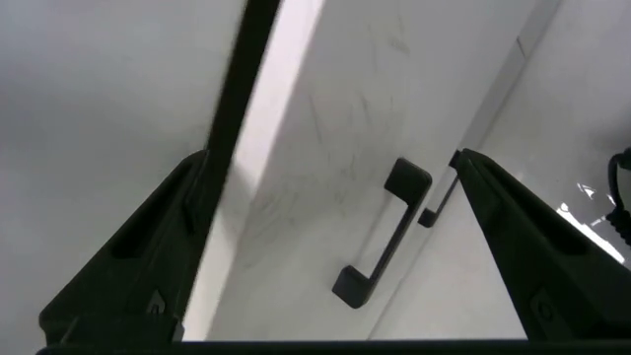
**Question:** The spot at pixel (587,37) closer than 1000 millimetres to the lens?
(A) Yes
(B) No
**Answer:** (A)

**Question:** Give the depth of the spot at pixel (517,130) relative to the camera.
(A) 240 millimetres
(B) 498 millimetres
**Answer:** (B)

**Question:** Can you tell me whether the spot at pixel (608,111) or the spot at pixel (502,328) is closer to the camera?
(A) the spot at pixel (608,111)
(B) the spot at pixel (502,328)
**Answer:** (A)

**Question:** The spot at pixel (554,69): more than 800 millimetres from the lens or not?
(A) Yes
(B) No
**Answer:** (B)

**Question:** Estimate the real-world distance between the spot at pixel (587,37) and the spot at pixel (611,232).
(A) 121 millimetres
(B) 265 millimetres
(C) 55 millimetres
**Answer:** (B)

